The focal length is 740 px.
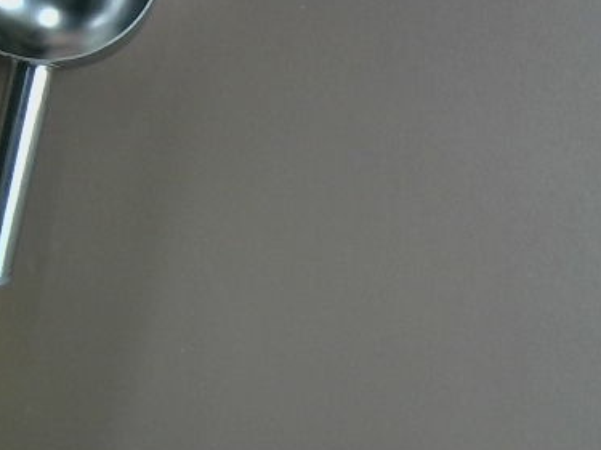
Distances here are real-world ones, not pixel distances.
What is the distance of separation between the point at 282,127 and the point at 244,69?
34 millimetres

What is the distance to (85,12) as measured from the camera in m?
0.338

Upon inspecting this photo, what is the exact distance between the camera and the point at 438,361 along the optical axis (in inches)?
15.14

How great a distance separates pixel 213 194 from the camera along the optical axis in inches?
14.56

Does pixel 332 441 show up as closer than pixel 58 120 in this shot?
No

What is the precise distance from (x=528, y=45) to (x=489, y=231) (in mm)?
95

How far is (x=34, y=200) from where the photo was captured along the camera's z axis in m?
0.370

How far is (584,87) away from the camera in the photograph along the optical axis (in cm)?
36.1

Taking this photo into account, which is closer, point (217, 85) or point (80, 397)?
point (217, 85)

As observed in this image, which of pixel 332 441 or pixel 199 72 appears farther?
pixel 332 441

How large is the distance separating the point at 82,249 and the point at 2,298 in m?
0.047

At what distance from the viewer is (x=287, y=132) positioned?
365 mm

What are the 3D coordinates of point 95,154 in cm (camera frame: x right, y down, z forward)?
(-10.1, -3.5, 36.6)

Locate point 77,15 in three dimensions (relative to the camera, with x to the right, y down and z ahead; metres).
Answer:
(-0.103, -0.097, 0.338)

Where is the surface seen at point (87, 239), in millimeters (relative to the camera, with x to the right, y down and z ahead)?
(-106, 7, 374)

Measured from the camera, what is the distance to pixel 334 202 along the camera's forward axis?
371 mm

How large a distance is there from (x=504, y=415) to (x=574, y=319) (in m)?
0.062

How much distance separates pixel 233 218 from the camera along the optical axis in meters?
0.372

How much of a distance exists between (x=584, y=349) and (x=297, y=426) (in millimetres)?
153

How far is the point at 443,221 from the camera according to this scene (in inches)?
14.67

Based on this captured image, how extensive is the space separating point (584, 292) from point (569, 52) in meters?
0.122
